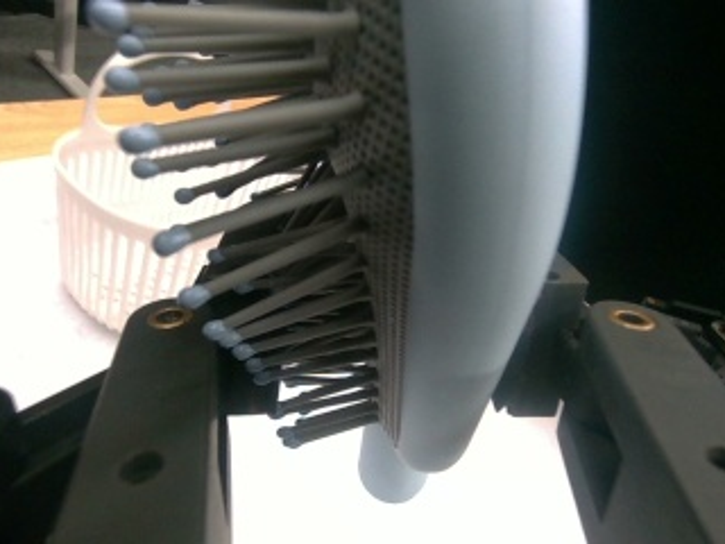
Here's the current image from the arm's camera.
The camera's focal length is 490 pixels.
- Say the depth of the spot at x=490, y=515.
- 30.2 centimeters
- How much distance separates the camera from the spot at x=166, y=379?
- 6.7 centimeters
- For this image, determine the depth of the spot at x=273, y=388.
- 8.8 centimeters
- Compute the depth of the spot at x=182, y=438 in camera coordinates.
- 5.7 centimeters
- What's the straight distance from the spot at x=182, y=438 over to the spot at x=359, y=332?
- 3.4 centimeters
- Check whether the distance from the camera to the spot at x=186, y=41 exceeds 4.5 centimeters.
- yep
